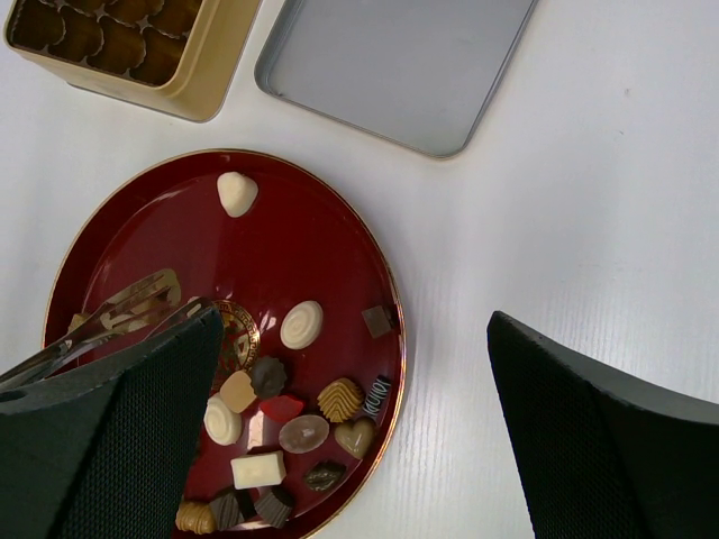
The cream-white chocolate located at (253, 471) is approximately 0.022 metres in width.
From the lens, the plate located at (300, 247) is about 0.337 metres away.
